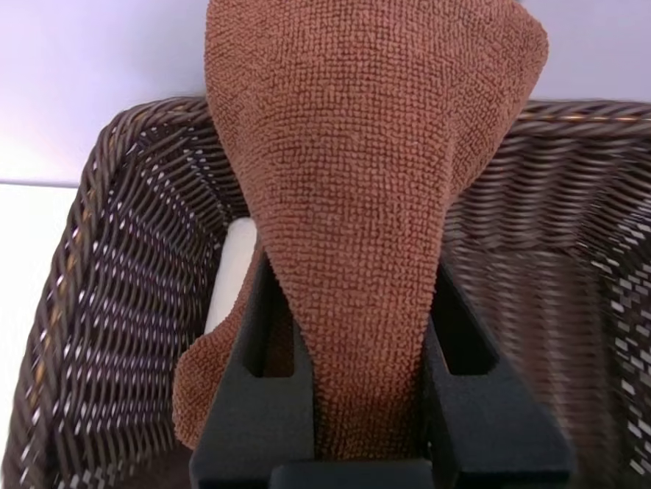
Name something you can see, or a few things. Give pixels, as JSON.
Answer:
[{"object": "rolled brown cloth", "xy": [363, 179]}]

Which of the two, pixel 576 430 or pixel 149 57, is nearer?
pixel 149 57

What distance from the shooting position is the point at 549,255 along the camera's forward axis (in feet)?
0.93

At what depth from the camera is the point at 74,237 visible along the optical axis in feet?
0.68

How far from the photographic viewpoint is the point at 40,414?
18.0 centimetres

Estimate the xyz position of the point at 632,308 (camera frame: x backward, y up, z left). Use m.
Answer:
(-0.253, -0.034, -0.163)

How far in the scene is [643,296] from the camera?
248 millimetres

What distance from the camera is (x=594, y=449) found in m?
0.24

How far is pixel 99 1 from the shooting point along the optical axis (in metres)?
0.19

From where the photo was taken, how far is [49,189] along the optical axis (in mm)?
355

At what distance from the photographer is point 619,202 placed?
0.24 metres

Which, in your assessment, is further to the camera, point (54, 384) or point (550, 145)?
point (550, 145)

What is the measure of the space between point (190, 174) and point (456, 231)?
0.514ft

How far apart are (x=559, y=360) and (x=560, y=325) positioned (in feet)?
0.06

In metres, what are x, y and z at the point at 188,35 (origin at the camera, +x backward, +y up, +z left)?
(-0.205, 0.091, 0.060)

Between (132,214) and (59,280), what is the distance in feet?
0.15

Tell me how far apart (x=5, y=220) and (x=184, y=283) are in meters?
0.18
